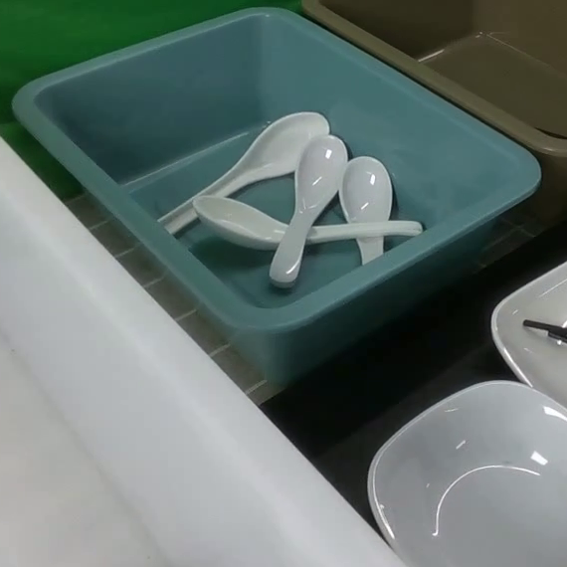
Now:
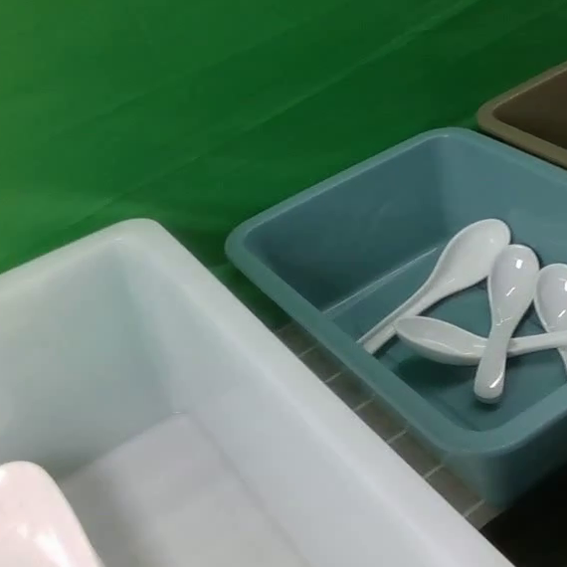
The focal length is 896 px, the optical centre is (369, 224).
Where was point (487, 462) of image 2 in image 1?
[272, 339]
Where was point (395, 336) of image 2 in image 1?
[197, 217]
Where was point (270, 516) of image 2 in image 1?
[41, 387]
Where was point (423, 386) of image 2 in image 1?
[219, 267]
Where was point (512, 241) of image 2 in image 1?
[328, 133]
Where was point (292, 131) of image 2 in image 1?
out of view
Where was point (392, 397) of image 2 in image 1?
[185, 275]
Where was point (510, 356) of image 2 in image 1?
[309, 244]
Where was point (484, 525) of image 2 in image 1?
[264, 402]
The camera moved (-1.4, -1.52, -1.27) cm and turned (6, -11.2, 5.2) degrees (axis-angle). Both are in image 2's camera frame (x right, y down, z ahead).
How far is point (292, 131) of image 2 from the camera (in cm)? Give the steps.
Match in image 1: out of view, so can't triangulate
Depth ≈ 68.4 cm
